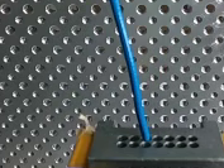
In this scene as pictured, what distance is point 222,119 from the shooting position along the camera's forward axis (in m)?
0.378

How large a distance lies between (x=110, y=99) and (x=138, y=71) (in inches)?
1.70

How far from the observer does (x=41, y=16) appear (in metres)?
0.342

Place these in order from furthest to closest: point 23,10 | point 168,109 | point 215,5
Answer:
point 168,109 → point 23,10 → point 215,5

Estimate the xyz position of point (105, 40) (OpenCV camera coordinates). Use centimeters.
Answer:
(-0.6, -3.9, 34.5)

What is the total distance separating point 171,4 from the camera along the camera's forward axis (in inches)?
12.57

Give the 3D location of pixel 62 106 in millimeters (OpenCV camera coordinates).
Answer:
(-49, 23, 391)

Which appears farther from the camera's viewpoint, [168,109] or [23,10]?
[168,109]

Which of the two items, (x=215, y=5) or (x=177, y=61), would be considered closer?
(x=215, y=5)

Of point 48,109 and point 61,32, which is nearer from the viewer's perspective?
point 61,32

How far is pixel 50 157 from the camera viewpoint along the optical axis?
1.408 feet

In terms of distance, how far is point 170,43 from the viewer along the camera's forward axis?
1.109 feet

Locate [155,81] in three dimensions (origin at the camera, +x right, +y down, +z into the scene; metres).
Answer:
(0.041, -0.002, 0.361)

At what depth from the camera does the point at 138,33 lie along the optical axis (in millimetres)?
337

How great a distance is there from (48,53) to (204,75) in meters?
0.146

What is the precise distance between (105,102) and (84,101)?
0.021 m

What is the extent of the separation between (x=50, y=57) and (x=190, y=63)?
13.2cm

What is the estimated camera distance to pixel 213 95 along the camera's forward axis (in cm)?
36.4

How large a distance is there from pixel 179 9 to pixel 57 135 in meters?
0.188

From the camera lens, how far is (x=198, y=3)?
1.034ft

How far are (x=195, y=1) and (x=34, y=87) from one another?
0.577 feet

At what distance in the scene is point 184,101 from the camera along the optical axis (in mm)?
373

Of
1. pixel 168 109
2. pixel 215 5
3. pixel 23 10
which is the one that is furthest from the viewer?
pixel 168 109
